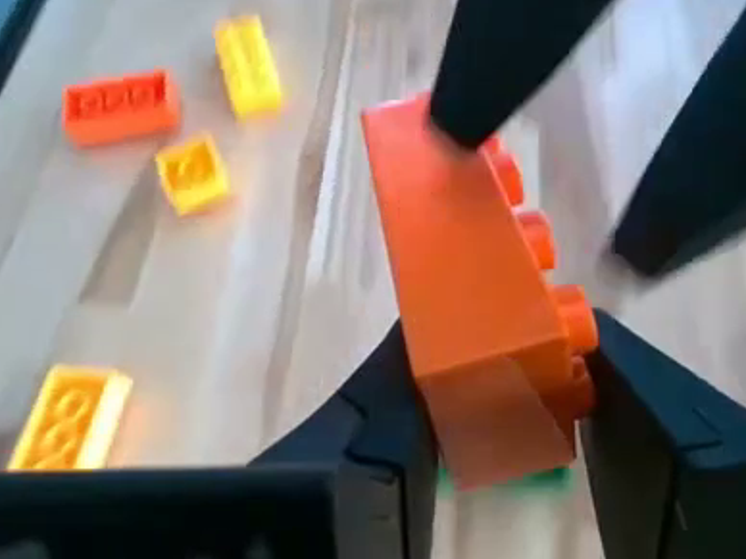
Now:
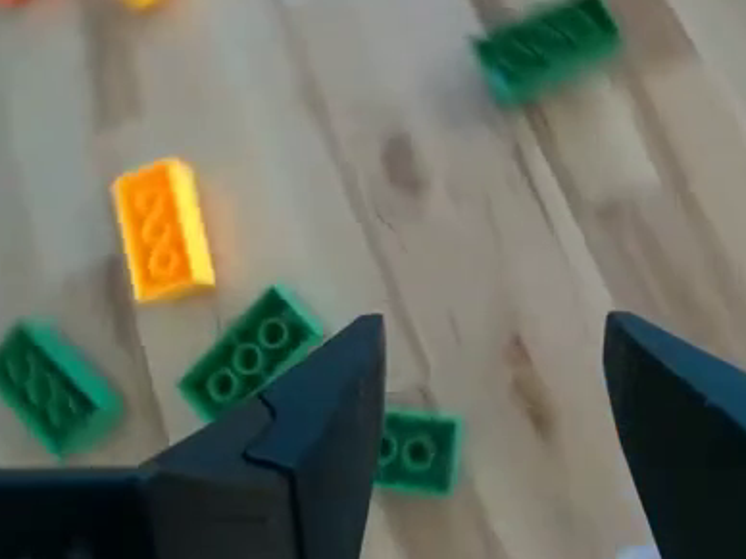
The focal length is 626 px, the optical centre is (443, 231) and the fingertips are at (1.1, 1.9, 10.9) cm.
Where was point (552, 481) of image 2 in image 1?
out of view
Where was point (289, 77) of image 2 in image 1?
[267, 340]
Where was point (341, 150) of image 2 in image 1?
[273, 432]
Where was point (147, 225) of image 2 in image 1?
[54, 429]
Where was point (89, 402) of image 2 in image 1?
out of view
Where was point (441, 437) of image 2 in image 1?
out of view
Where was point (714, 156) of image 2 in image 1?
out of view
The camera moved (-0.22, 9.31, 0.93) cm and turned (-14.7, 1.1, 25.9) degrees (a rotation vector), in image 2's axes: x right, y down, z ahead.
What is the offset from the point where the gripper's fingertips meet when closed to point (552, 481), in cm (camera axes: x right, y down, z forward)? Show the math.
Match in image 1: out of view, so can't triangulate
Depth ≈ 27.0 cm
Right of the camera = (x - centre x) · depth / focal length = (552 - 443) · 27.0 / 626 = 4.7 cm
Down from the camera = (y - centre y) · depth / focal length = (481 - 231) · 27.0 / 626 = 10.8 cm
Offset = (right, down, depth) - fingertips = (4.7, 10.8, 27.0) - (1.1, 1.9, 10.9) = (3.6, 8.9, 16.1) cm
Between the fingers? no
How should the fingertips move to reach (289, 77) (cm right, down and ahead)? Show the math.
Match in image 1: (267, 340)
Lens distortion: small
Without the rotation = (267, 340) rotated by (14.7, -1.1, -25.9) degrees = (288, 251)
Shift in y = 251 - 77 = 174 px
Pixels from centre = 251 - 231 = 20 px
Depth = (focal length · move down - pixels from centre · move ahead) / shift = (626 · 9.31 - 20 · 0.93) / 174 = (5828.06 - 18.6) / 174 = 5809.46 / 174 = 33.4 cm
Right of the camera = (x - centre x) · depth / focal length = (289 - 443) · 33.4 / 626 = -8.2 cm
Down from the camera = (y - centre y) · depth / focal length = (77 - 231) · 33.4 / 626 = -8.2 cm
Offset = (right, down, depth) - fingertips = (-8.2, -8.2, 33.4) - (1.1, 1.9, 10.9) = (-9.3, -10.1, 22.5) cm
Between the fingers? no
